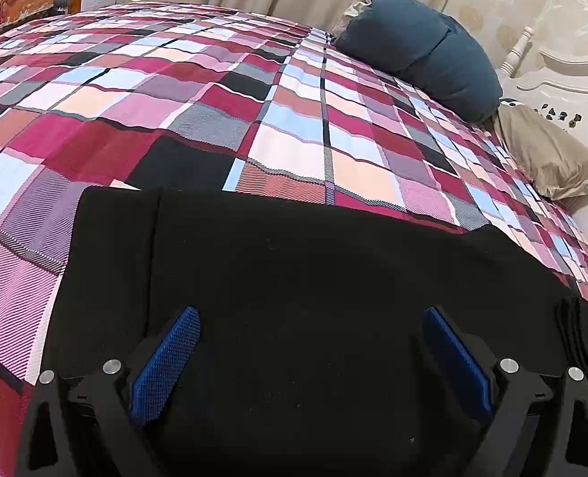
Roughly how far is point [261, 107] from point [145, 83] in the actual scene (centimetres)? Tell me briefly.
Looks like 12.5 centimetres.

9 centimetres: is the bed at [263, 118] farther than that from the camera?
Yes.

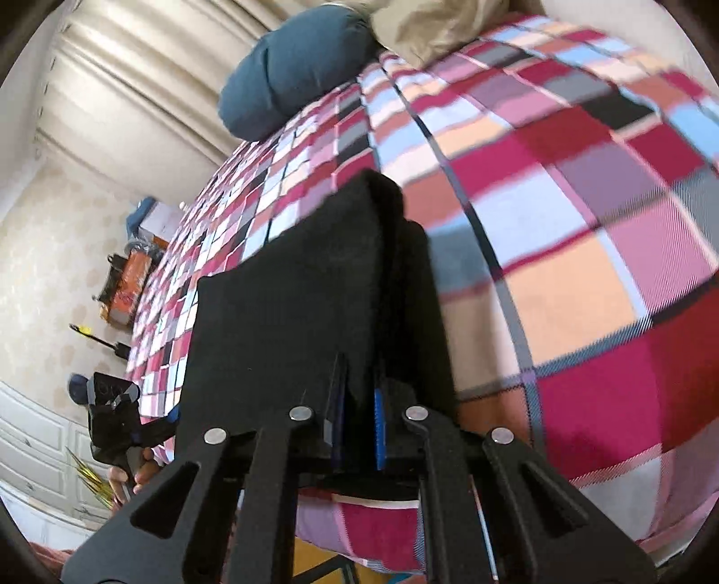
Roughly how far is point [130, 293] from the black pants at [315, 288] in the actual scene (centimetres)? Tell me briefly.
Looks like 186.9 centimetres.

10 centimetres: is the black pants at [315, 288] farther than that from the camera?
Yes.

